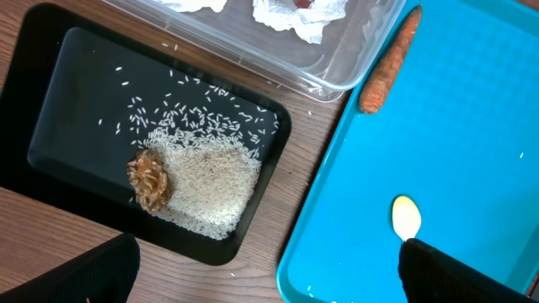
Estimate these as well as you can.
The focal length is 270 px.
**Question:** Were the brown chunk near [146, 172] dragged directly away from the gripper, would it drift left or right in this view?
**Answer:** Left

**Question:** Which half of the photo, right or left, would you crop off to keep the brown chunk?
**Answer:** Right

